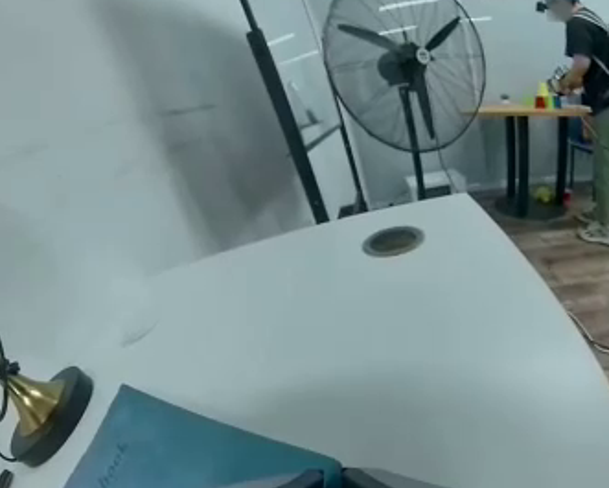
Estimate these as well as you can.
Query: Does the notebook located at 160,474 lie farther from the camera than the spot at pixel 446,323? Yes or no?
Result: No.
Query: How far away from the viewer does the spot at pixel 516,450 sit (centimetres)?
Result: Roughly 8.2 centimetres.
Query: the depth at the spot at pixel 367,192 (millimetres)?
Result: Roughly 2786 millimetres.
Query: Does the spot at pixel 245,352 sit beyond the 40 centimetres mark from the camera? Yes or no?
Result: No.
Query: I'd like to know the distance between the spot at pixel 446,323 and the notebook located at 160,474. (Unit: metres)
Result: Roughly 0.207 metres.
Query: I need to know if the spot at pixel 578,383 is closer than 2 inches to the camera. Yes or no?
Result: No.
